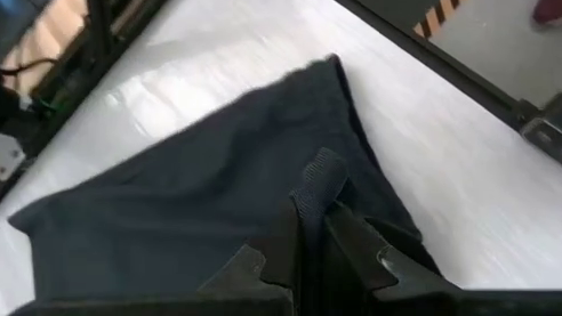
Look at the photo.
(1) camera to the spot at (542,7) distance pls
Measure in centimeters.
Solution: about 103.0 cm
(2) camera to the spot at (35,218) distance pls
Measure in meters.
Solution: about 0.441 m
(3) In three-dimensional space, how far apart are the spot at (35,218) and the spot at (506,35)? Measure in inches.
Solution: about 47.8 in
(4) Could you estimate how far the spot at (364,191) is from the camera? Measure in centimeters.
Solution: about 31.8 cm
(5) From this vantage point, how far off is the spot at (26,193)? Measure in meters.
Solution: about 0.483 m
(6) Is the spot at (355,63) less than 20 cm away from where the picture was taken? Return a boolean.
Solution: false
